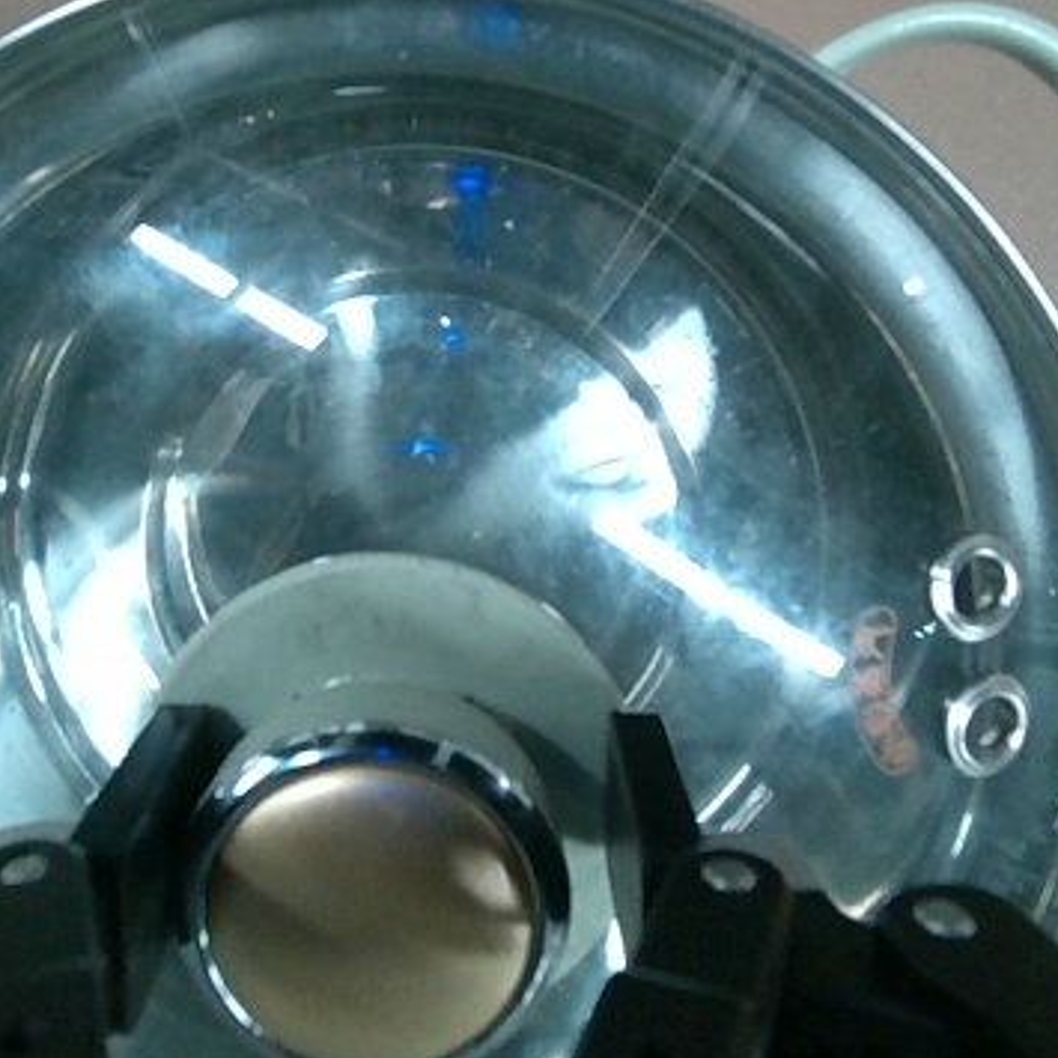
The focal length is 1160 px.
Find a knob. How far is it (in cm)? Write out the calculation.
Location: (374, 910)
Opposite edges: (232, 999), (508, 834)
Size in pixels = sqrt((508 - 232)^2 + (999 - 834)^2) = 322 px
Physical size ≈ 3.6 cm
Distance = focal length * physical size / size in pixels = 1160 * 3.6 / 322 = 13.0 cm
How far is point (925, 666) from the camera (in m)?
0.177
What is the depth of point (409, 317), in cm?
19.7
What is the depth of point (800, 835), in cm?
18.5
